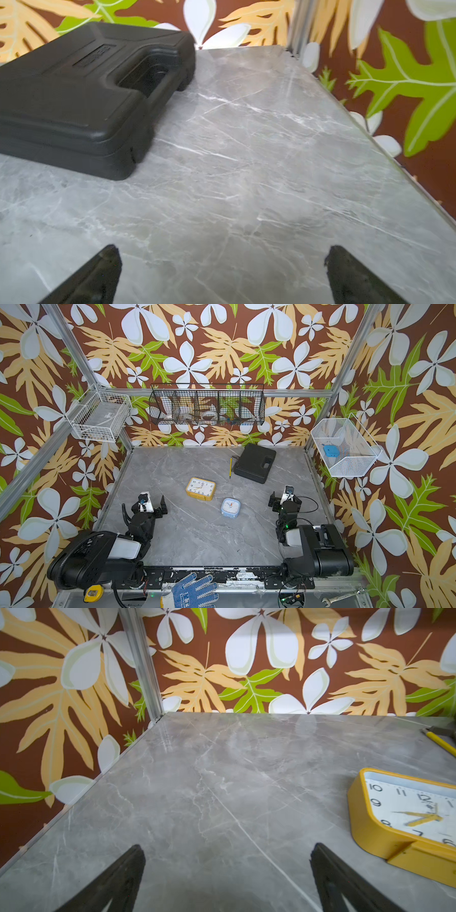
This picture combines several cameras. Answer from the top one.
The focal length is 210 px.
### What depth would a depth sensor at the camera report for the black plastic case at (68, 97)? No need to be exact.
Looking through the camera, the black plastic case at (68, 97) is about 20 centimetres away.

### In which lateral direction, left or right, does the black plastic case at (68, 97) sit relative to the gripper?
The lateral correction needed for the black plastic case at (68, 97) is to the left.

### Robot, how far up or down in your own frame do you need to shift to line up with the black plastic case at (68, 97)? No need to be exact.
The TCP, moving up or down in the tool frame to center on the black plastic case at (68, 97), needs to go 3 centimetres up.

